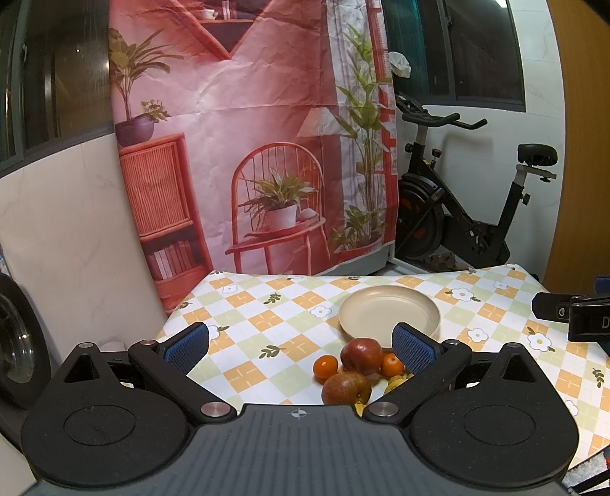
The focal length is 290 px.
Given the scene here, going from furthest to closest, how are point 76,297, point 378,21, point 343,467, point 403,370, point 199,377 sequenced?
point 378,21
point 76,297
point 199,377
point 403,370
point 343,467

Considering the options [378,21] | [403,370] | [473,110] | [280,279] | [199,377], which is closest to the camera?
[403,370]

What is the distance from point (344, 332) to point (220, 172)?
2.202 feet

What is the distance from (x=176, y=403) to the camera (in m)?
0.065

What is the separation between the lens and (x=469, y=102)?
4.219 feet

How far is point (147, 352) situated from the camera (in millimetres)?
88

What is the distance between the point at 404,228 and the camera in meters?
1.580

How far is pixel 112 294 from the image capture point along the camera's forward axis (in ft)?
3.445

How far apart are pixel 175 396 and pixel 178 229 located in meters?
0.896

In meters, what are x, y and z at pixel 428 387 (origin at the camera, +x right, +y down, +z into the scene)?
(0.036, 0.036, 0.068)

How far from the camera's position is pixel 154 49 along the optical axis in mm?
623

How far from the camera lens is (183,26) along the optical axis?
0.639 metres

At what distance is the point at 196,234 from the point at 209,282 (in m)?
0.256

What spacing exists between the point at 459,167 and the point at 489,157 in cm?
21.8

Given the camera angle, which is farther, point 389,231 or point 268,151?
point 389,231

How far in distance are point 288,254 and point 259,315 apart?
601 millimetres

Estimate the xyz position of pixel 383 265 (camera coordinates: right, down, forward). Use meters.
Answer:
(0.497, 0.045, 1.637)

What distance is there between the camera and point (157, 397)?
6.0 cm

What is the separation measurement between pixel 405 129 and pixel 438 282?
114.3 cm

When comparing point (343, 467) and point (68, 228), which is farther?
point (68, 228)

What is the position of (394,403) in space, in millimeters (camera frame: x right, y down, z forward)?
(24, 37, 63)

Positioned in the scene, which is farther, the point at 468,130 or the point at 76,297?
the point at 468,130

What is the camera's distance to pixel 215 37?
0.714 m
